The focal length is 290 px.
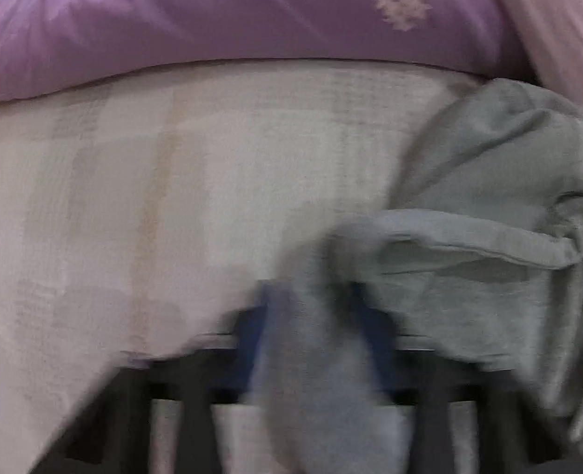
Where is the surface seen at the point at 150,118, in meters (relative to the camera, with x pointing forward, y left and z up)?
(0.153, 0.090, 0.072)

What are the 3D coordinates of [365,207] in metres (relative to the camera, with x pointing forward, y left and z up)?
(0.142, -0.038, 0.015)

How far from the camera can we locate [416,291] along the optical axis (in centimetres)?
11.1

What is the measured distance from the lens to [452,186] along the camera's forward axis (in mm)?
113

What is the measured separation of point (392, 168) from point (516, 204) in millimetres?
71

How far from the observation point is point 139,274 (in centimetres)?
13.5

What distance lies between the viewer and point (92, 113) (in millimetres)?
155

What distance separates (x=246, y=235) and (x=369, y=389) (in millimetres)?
92

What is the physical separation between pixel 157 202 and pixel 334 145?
0.333ft

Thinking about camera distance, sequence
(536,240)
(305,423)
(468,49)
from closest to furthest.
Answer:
(536,240) < (305,423) < (468,49)

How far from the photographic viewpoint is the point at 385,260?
0.103 m

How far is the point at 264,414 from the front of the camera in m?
0.120

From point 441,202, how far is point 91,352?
0.664ft

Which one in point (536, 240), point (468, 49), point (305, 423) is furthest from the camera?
point (468, 49)

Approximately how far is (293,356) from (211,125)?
0.129 meters

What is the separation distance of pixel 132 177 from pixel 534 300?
23.7 cm

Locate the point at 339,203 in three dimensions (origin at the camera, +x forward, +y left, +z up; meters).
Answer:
(0.143, -0.024, 0.017)

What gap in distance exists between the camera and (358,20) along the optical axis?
137 millimetres

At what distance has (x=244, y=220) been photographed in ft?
0.462

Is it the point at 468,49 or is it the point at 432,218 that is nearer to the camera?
the point at 432,218

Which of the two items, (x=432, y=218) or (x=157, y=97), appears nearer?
(x=432, y=218)

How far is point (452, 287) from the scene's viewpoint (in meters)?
0.111

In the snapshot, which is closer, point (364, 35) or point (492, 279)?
point (492, 279)
